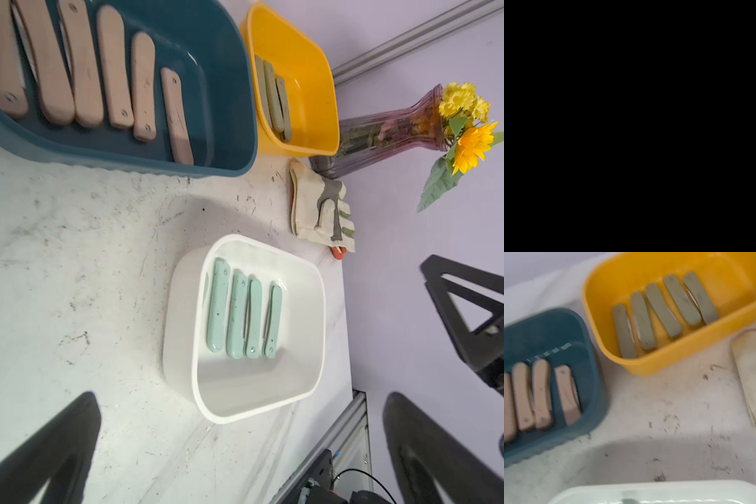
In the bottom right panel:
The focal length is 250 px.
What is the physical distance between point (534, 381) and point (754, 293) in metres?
0.344

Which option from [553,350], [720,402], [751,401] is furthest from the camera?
[553,350]

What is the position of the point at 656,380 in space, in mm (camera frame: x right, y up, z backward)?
(40, -4, -348)

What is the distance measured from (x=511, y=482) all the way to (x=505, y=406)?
9.9 centimetres

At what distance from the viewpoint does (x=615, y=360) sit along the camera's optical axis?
0.985ft

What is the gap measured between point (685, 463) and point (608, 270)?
272 mm

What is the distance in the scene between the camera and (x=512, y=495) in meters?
0.347

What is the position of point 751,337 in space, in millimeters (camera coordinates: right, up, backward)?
(161, 50, -310)

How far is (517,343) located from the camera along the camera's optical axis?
406 mm

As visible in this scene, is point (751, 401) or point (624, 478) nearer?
point (751, 401)

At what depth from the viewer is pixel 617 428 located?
339mm

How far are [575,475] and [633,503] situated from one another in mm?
86

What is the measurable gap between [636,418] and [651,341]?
0.104m

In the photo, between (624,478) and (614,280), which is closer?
(624,478)

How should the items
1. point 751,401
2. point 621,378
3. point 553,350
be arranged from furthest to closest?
1. point 553,350
2. point 621,378
3. point 751,401

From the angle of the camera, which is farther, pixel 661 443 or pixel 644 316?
pixel 644 316

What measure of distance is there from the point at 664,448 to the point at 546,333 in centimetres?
23.3

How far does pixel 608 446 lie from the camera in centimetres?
33.4

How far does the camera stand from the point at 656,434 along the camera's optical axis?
1.047ft

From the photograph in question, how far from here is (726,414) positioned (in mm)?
301

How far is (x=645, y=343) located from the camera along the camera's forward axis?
360 millimetres

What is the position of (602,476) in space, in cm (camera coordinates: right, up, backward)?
(-3.3, -11.7, -32.1)

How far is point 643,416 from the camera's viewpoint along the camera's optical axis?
33.4cm
